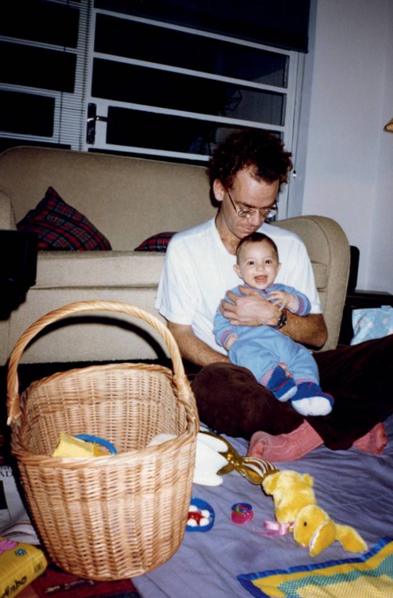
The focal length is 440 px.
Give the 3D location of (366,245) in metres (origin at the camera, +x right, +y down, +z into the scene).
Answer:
(1.43, -0.45, 3.72)

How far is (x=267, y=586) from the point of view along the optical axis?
75 centimetres

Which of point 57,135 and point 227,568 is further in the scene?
point 57,135

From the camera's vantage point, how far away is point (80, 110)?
9.77ft

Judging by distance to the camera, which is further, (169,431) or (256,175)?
(256,175)

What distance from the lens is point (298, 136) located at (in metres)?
3.62

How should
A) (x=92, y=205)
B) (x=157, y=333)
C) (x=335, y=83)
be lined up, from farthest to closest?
(x=335, y=83) > (x=92, y=205) > (x=157, y=333)

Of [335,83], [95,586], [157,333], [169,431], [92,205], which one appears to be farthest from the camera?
[335,83]

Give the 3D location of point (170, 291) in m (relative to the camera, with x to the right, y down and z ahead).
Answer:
(-0.09, -0.03, 1.52)

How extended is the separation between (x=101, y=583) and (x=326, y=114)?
3589 millimetres

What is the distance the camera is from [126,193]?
237 cm

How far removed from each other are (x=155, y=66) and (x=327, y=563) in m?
3.37

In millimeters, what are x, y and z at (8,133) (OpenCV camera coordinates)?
(-1210, -1066, 2828)

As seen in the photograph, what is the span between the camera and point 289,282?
5.29 feet

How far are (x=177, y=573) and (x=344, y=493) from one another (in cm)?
48

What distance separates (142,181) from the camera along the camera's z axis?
2412 mm

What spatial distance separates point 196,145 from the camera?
140 inches

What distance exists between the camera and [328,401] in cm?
118

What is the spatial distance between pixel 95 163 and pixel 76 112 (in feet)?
2.95

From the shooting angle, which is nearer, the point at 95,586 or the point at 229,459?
the point at 95,586

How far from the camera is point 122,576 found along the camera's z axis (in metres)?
0.71

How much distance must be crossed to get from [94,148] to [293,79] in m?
1.77

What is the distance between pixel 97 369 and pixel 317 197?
119 inches
